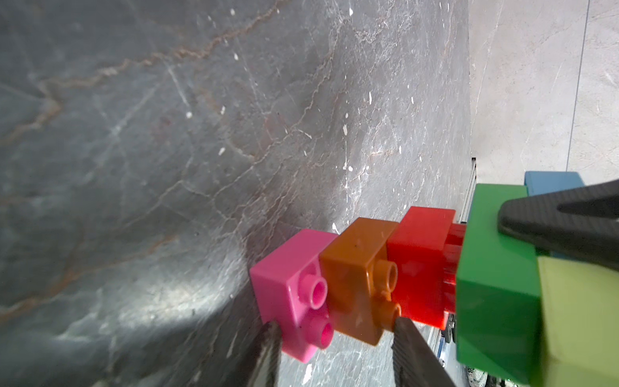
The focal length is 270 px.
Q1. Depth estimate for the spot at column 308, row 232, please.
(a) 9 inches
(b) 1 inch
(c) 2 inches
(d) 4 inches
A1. d

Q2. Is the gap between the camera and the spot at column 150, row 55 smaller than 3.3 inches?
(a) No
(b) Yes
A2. b

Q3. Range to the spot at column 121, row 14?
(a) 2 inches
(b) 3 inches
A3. a

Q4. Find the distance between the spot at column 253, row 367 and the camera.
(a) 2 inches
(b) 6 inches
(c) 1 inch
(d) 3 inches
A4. d

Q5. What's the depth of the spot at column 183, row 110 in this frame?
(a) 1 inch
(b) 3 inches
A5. b

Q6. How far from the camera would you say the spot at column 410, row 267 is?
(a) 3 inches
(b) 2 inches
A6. a

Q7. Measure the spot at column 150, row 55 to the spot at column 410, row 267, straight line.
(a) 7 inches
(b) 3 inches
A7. b

